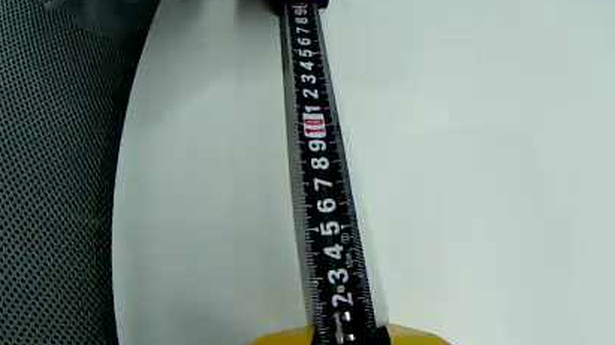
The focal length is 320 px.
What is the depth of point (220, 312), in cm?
12.9
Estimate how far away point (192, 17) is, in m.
0.200
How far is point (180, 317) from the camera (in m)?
0.128
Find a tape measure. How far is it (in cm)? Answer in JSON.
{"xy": [326, 229], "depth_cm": 12.9}
